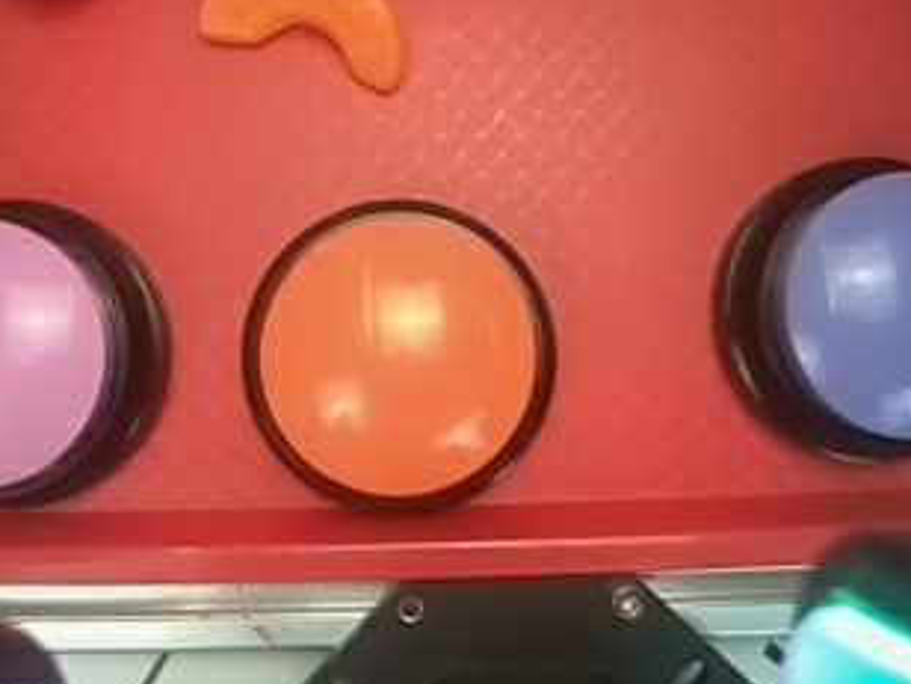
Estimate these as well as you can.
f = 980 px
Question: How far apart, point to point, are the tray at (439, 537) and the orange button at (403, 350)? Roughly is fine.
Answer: 0.06 meters.

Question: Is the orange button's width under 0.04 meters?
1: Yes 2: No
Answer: 2

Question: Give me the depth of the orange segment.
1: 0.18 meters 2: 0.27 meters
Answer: 2

